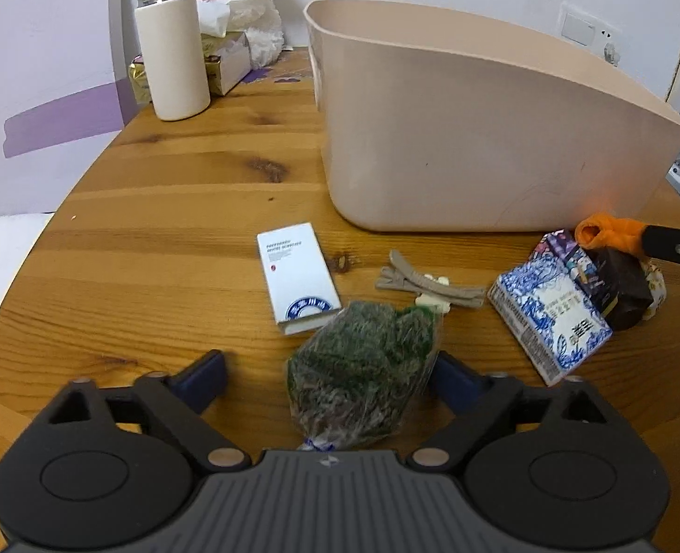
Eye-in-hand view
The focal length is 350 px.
Which is closest to the camera between point (171,163) and the table at (166,247)?
=> The table at (166,247).
In this picture, how far from the camera is point (602,174)? [meters] Roughly is fine.
=> About 0.16 m.
For this image, determine the depth of point (569,132). [meters] Roughly is fine.
=> About 0.14 m.
I'd like the distance from the camera to point (57,269). [meters] Roughly is fine.
=> About 0.19 m.
What distance is point (325,333) from the camera at? [meters] Roughly is fine.
=> About 0.14 m.
How far is the table at (166,247) located from point (171,163)? [meters] Roughly is fine.
=> About 0.11 m.
How far into the scene is point (350,392), counting from the camera? [meters] Roughly is fine.
=> About 0.13 m.
